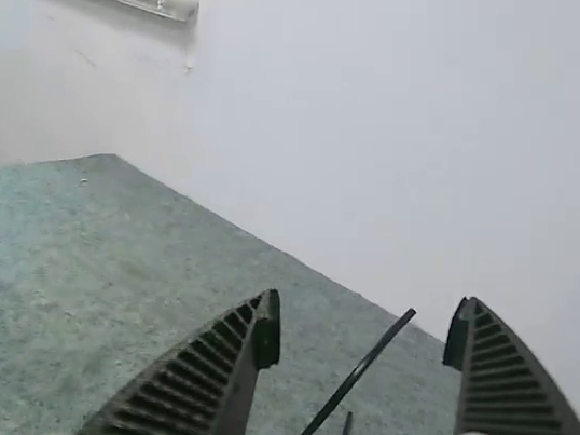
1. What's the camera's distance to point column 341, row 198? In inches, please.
23.7 in
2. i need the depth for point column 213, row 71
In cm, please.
67.9 cm
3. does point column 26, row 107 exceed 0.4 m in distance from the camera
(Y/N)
Y
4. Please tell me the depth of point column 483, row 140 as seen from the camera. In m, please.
0.488 m
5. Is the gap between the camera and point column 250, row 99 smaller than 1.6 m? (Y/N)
Y
